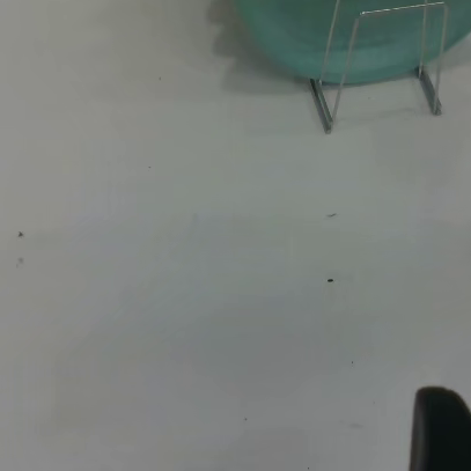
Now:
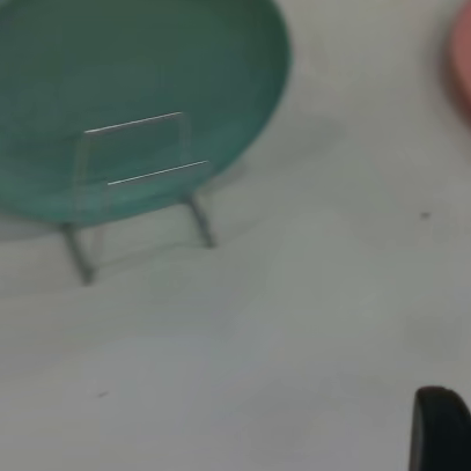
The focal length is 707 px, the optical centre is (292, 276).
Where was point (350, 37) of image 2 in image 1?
out of view
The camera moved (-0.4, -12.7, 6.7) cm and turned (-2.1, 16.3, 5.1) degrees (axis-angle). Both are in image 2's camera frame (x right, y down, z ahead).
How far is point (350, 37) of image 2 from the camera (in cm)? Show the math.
Same point in image 1: out of view, so can't triangulate
Estimated depth: about 60.7 cm
